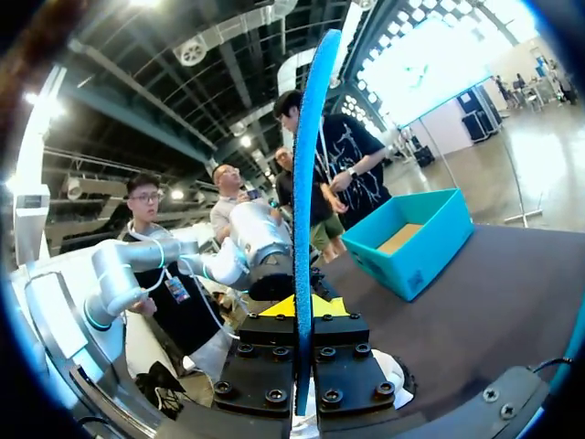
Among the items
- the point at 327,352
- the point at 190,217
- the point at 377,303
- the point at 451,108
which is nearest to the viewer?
the point at 327,352

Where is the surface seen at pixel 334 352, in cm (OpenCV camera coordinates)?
(1.1, 5.0, 6.2)

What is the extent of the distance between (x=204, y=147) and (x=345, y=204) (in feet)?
20.100

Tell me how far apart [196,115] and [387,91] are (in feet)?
17.535

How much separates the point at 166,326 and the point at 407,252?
1.020 meters

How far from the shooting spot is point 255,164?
21.806ft

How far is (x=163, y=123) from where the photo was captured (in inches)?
147.62

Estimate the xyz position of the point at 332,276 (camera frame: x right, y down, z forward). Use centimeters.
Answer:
(11.3, 21.9, 79.0)

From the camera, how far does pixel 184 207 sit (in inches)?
237.05

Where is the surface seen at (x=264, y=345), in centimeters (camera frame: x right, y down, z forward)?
(-1.7, 5.1, 7.0)

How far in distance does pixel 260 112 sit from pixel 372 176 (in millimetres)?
5696

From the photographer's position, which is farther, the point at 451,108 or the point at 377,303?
the point at 451,108

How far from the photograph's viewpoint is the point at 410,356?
253mm

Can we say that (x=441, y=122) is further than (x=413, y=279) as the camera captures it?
Yes

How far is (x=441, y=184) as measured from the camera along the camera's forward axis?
9.676 ft

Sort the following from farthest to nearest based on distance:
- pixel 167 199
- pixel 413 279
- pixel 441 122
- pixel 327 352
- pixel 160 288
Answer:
pixel 167 199
pixel 441 122
pixel 160 288
pixel 413 279
pixel 327 352

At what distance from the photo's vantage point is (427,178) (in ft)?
12.325

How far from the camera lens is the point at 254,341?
7.0cm

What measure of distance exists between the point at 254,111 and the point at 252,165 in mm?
2062

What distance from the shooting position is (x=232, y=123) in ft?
17.320

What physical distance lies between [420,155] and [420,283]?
5.888m

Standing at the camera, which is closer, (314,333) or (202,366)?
(314,333)

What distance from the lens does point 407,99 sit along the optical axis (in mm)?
1210
